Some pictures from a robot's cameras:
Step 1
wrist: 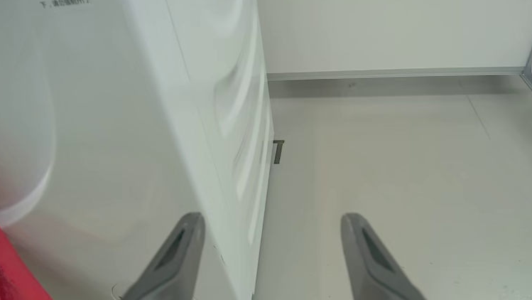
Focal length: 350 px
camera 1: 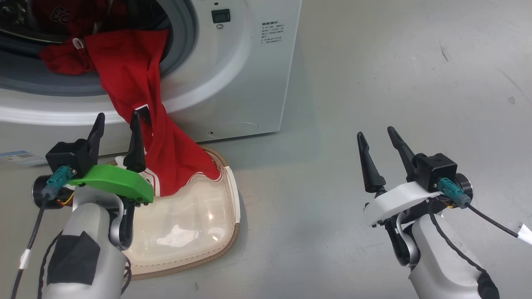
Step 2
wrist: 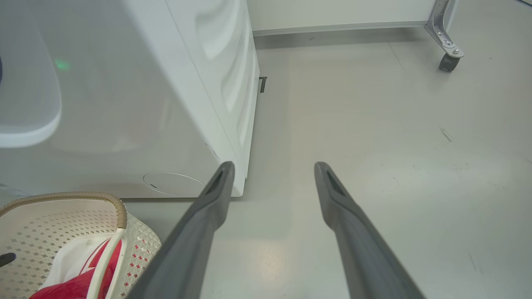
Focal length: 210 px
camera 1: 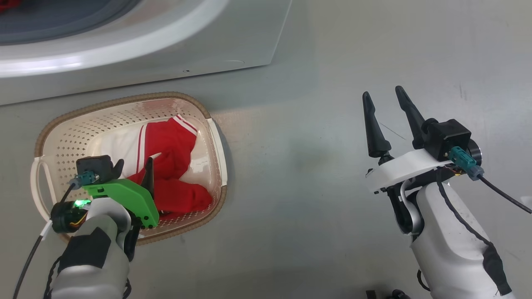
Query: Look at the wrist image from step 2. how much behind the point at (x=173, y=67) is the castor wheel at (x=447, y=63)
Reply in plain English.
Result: The extra depth of the castor wheel at (x=447, y=63) over the point at (x=173, y=67) is 36.4 cm.
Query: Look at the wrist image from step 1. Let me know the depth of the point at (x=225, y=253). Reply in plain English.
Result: The distance between the lens and the point at (x=225, y=253) is 33.9 cm.
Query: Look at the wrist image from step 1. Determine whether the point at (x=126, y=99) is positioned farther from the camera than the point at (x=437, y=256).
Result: No
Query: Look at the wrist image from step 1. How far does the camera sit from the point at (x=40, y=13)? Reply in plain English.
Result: The point at (x=40, y=13) lies at roughly 18.9 cm from the camera.
